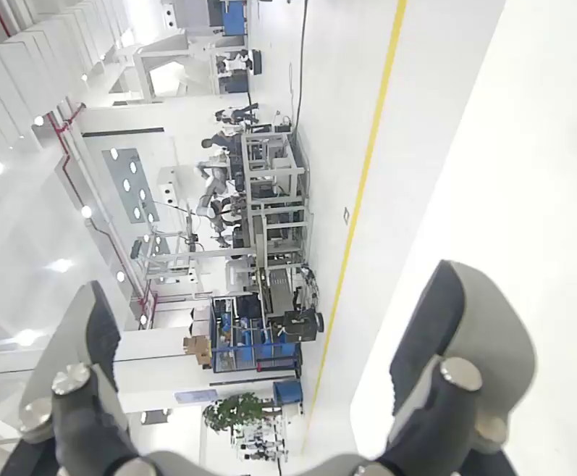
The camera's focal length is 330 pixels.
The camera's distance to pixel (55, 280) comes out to 712 cm.
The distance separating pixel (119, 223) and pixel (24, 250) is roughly 273 cm.
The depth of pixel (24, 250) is 648 cm.
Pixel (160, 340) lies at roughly 615 cm from the camera.
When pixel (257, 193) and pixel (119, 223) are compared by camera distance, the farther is pixel (119, 223).
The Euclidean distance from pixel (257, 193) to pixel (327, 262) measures 155 cm.
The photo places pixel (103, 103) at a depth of 828 cm.
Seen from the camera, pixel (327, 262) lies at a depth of 366 cm.
